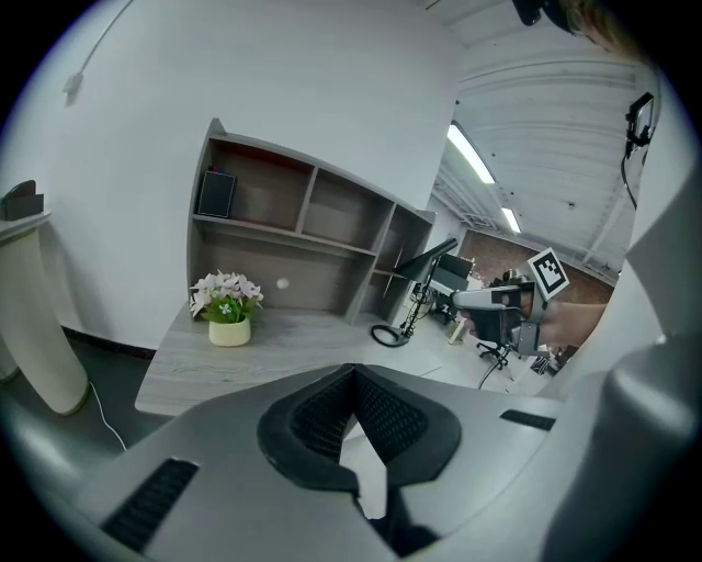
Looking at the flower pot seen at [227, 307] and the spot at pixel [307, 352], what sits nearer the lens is the flower pot seen at [227, 307].
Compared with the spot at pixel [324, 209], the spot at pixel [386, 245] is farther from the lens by 19.3cm.
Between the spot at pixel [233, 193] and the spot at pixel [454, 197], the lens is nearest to the spot at pixel [233, 193].
